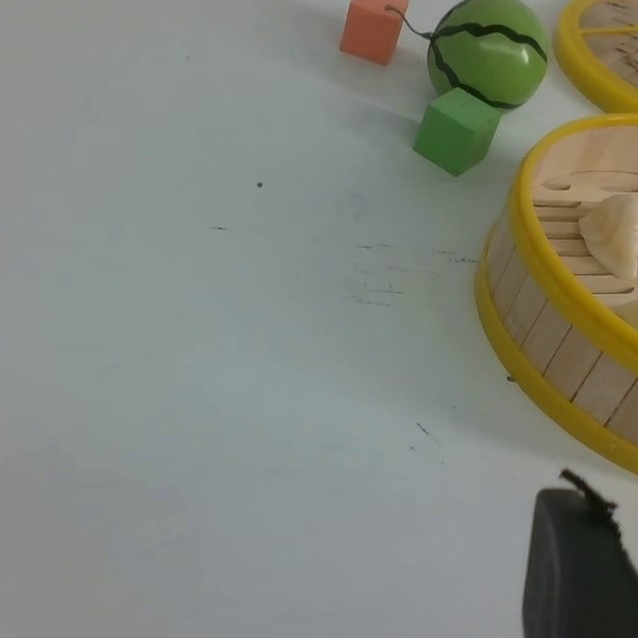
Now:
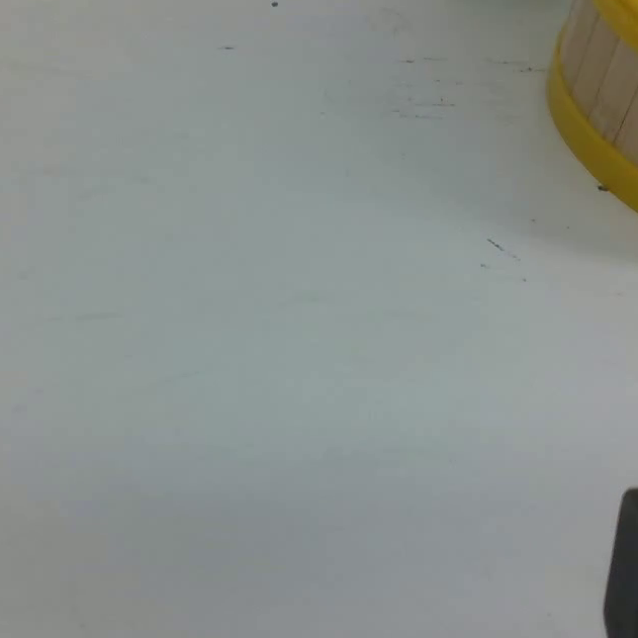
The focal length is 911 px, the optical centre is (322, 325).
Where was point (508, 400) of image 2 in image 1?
[419, 571]
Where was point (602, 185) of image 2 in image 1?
[510, 376]
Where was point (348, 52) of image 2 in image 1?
[317, 235]
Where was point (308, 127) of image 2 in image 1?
[281, 310]
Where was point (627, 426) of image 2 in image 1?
[506, 596]
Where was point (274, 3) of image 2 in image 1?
[259, 182]
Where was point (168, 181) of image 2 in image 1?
[167, 359]
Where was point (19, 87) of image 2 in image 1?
[48, 261]
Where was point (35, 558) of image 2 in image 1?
out of view
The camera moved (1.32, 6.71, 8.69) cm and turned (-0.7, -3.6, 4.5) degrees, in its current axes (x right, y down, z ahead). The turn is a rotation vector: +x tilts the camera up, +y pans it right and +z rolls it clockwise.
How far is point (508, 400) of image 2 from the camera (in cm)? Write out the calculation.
In image 1: (419, 571)
Lens distortion: small
Corrected for the turn = (419, 571) rotated by (0.7, 3.6, -4.5) degrees = (496, 551)
Parallax in y = 551 - 400 = 151 px
Pixels from centre = 551 - 325 = 226 px
Depth = (focal length * move down - pixels from centre * move ahead) / parallax = (911 * 6.71 - 226 * 8.69) / 151 = (6112.81 - 1963.94) / 151 = 4148.87 / 151 = 27.5 cm
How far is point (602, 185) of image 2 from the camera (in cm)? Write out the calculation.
In image 1: (510, 376)
Lens distortion: small
Corrected for the turn = (510, 376) rotated by (0.7, 3.6, -4.5) degrees = (573, 348)
Parallax in y = 348 - 185 = 163 px
Pixels from centre = 348 - 325 = 23 px
Depth = (focal length * move down - pixels from centre * move ahead) / parallax = (911 * 6.71 - 23 * 8.69) / 163 = (6112.81 - 199.87) / 163 = 5912.94 / 163 = 36.3 cm
